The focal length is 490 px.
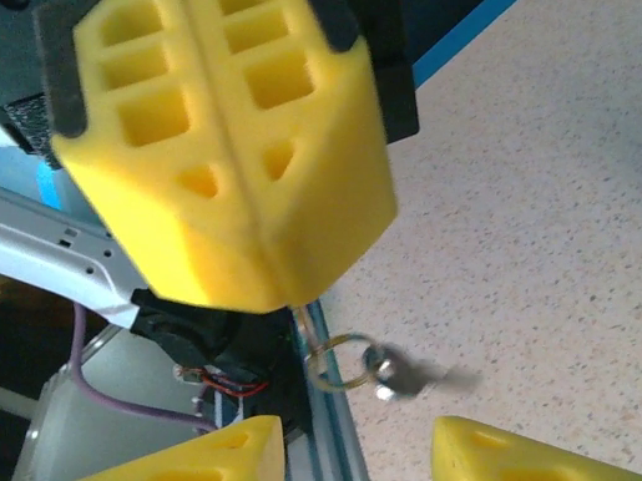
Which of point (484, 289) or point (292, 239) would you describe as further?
point (484, 289)

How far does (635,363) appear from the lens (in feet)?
0.846

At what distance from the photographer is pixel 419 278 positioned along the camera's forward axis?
1.353ft

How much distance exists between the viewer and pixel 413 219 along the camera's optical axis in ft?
1.525

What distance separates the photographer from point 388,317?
413 millimetres

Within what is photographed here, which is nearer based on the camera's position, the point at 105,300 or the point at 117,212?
the point at 117,212

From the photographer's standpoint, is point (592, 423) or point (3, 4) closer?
point (3, 4)

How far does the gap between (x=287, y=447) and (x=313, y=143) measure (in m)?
0.385

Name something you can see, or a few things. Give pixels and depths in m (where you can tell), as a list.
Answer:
- small ring (338, 361)
- thin grey-gold key (309, 325): 0.455 m

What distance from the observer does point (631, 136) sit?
1.136 feet

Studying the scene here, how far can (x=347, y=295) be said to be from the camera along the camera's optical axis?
1.527 feet

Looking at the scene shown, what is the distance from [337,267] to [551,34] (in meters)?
0.515

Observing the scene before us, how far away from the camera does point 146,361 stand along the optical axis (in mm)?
687

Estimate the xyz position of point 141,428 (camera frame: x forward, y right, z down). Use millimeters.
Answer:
(590, -216, 227)

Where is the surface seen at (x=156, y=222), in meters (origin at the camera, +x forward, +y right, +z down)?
(0.070, -0.023, -0.002)

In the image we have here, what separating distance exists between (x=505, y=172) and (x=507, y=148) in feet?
0.096

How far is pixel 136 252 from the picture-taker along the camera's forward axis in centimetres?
7.9

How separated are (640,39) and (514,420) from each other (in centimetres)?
33.4
